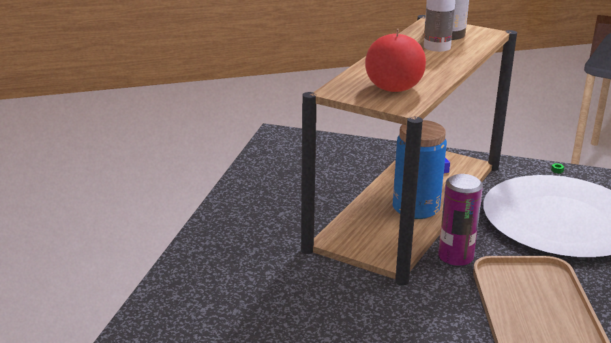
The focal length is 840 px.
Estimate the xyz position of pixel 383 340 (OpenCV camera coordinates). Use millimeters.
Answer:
(103, 223, 1108)

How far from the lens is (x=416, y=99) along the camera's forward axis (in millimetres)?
1158

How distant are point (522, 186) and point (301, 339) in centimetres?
55.1

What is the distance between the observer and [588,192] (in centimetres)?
143.9

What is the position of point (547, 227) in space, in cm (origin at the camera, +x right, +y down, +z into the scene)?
(38.9, 9.0, 135.1)

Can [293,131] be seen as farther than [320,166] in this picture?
Yes

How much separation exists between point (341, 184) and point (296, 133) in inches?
8.62

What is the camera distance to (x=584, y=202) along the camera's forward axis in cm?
142.3

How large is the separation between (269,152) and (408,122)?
0.528 m

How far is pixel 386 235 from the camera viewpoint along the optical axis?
4.303 feet

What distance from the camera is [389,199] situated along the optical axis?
55.58 inches

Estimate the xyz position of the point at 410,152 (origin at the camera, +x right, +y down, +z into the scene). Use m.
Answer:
(0.139, -0.026, 1.113)

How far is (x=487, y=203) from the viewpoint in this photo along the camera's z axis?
1.396 meters

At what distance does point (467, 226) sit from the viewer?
1.221 m

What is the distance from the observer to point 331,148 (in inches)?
63.04

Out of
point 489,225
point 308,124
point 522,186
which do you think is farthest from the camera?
point 522,186

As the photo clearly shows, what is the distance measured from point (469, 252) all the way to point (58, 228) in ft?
6.068

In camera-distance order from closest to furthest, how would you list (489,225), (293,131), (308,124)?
(308,124) < (489,225) < (293,131)

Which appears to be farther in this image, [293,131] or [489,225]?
[293,131]

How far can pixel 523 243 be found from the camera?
4.229ft

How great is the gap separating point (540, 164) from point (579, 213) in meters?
0.182

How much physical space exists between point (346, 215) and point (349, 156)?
232 mm
